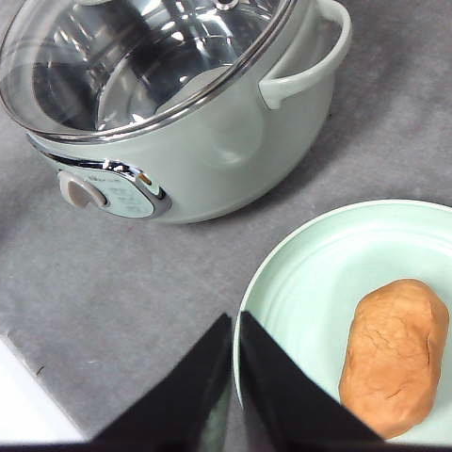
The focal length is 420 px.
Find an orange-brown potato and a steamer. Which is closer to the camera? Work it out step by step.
Orange-brown potato: pixel (395, 354), depth ≈ 22.6 cm
Steamer: pixel (208, 133), depth ≈ 26.3 cm
Comparison: 22.6 < 26.3
Closer to the camera: orange-brown potato
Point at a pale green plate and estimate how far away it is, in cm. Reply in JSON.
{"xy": [320, 282], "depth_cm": 31.2}
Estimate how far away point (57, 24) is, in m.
0.37
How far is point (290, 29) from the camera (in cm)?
25.6
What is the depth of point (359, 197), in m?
0.34
